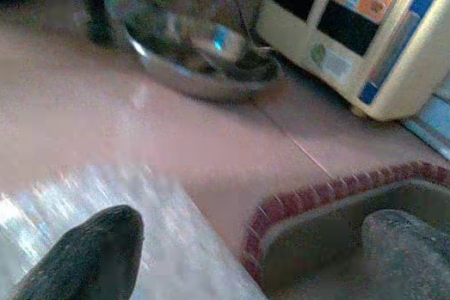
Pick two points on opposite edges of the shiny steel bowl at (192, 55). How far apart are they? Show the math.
True span ≈ 15.8 cm
Endpoints: (128, 38), (278, 79)
Span in pixels = √((278 - 128)² + (79 - 38)²) = 156 px
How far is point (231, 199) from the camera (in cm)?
23.6
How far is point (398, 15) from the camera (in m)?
0.313
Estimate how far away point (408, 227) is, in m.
0.083
